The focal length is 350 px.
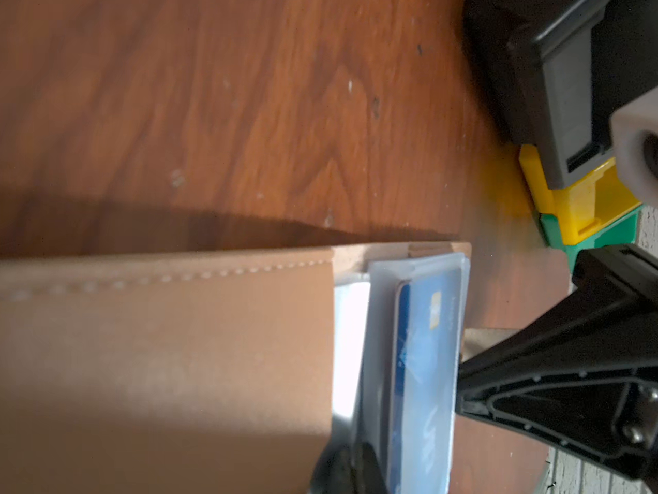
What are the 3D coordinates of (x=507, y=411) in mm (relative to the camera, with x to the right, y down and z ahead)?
(75, 65, 138)

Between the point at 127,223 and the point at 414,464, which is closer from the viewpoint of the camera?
the point at 127,223

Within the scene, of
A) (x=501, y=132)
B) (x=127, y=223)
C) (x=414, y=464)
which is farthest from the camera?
(x=501, y=132)

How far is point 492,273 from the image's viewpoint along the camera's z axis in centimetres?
20.8

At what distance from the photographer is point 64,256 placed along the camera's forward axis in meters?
0.05

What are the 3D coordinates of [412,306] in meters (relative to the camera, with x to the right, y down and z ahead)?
(0.027, 0.018, 0.108)

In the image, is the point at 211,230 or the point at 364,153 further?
the point at 364,153

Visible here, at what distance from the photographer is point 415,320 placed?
0.361 feet

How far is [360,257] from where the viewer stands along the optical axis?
0.10 m

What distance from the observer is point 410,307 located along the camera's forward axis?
0.11m

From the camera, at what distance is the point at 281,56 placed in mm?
74

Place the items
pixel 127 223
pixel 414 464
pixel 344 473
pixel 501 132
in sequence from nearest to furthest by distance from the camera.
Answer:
1. pixel 127 223
2. pixel 344 473
3. pixel 414 464
4. pixel 501 132

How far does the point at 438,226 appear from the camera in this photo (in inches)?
5.45

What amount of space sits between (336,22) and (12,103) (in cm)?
6.7

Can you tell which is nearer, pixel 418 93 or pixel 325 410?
pixel 325 410

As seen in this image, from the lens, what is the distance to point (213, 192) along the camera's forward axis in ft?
0.21

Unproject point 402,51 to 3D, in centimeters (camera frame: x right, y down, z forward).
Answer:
(2.3, -5.7, 10.9)

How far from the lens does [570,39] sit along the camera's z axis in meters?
0.12

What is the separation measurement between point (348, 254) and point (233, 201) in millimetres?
35

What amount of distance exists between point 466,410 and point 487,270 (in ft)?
0.27

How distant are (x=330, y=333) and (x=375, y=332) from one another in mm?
26

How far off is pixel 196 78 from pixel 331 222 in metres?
0.04
